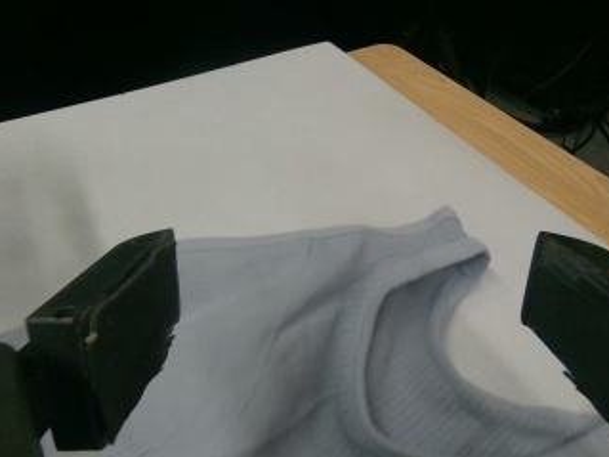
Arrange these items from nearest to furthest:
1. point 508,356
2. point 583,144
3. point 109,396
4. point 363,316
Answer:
point 109,396 → point 363,316 → point 508,356 → point 583,144

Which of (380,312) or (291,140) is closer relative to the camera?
(380,312)

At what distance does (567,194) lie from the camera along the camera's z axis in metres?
0.35

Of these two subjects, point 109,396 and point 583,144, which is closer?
point 109,396

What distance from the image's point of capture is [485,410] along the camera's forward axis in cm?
20.0

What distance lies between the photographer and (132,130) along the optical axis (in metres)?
0.38

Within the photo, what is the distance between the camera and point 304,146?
368 mm

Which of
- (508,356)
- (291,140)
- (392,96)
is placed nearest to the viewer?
(508,356)

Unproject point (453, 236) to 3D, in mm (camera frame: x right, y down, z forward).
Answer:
(93, 5, 257)

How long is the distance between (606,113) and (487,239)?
169.3 cm

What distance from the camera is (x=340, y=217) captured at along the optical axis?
0.31m

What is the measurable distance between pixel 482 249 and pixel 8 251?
313 mm

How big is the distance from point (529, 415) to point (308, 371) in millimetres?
111

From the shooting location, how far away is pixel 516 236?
0.971 ft

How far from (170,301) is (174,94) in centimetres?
38.8

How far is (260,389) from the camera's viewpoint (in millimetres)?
184

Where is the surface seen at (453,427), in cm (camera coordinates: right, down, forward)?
(7.1, 9.4, 19.5)

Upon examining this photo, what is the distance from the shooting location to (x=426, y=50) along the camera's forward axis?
1.50 metres

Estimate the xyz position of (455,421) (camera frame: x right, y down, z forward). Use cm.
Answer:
(7.2, 9.3, 19.7)

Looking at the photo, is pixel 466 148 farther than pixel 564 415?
Yes

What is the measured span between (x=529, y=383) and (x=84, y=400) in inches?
9.05

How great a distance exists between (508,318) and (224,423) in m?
0.18

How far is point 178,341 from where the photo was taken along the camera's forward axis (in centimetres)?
20.1
